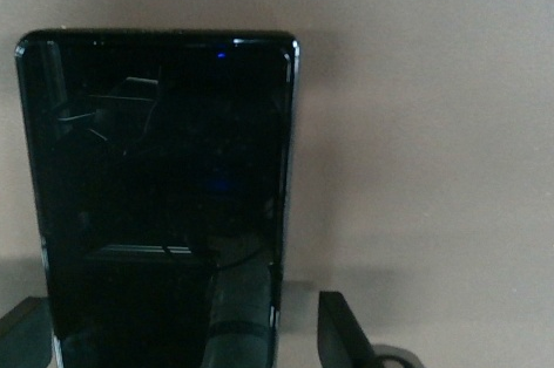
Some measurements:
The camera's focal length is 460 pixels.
**To line the tool tip up with the phone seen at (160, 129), do you move up or down in the image?**
Up.

**Sideways adjustment for the phone?**
Left: 0.4 cm.

